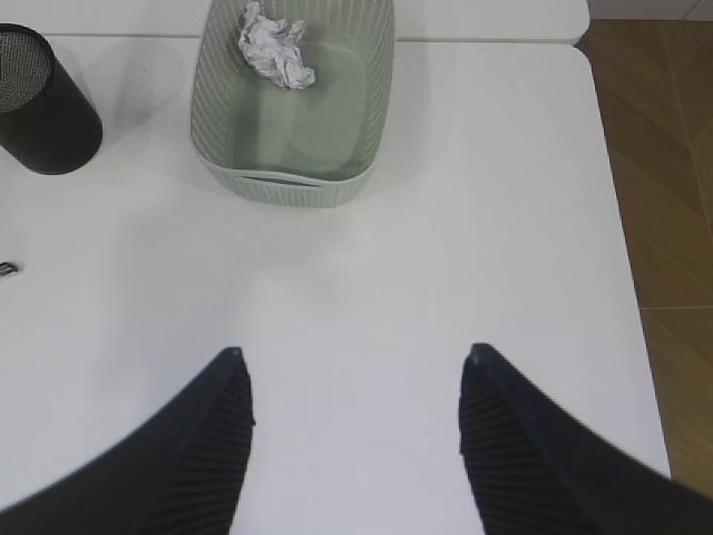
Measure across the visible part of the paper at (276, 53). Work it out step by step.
Real size: about 5.4 cm
Endpoints: (267, 77), (288, 26)
Apparent size = sqrt((288 - 267)^2 + (77 - 26)^2) = 55 px
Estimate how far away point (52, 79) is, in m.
0.42
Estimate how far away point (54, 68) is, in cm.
41.9
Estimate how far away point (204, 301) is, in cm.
47.2
